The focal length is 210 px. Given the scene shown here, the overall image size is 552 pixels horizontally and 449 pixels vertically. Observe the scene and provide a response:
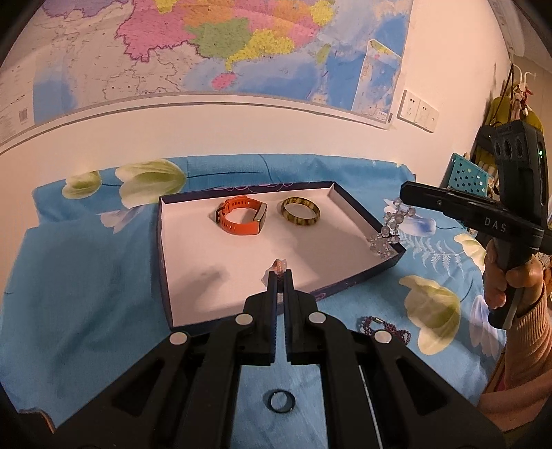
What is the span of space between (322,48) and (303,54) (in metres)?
0.04

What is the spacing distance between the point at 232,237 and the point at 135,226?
5.37 inches

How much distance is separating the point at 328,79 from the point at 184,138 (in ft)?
0.94

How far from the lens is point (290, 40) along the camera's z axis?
259mm

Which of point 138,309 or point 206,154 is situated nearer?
point 138,309

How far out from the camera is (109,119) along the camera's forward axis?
22.4 centimetres

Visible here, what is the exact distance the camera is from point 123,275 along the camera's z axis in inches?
7.11

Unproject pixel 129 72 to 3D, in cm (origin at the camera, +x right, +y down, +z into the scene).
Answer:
(-21.9, -22.2, 19.5)

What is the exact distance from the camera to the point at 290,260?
251mm

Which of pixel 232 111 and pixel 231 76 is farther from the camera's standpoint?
pixel 232 111

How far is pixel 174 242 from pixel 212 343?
198mm

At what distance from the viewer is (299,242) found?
279 millimetres

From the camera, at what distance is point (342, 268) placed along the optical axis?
0.26 metres

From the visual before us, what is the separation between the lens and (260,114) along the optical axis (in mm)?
336

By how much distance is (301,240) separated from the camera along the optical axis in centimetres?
28.1

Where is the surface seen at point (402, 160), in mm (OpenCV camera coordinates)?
(401, -199, 580)

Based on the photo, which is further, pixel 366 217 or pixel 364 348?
pixel 366 217
